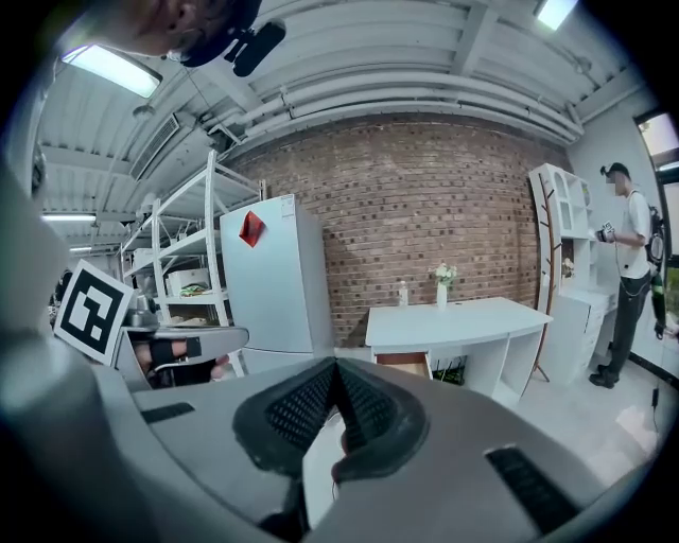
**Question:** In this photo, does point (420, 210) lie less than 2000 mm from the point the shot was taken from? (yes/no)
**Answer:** yes

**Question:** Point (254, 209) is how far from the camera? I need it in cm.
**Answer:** 74.2 cm

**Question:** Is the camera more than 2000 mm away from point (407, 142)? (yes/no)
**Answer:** no

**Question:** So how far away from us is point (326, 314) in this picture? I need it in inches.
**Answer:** 46.5 in

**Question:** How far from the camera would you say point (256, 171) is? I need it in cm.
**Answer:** 134.8 cm

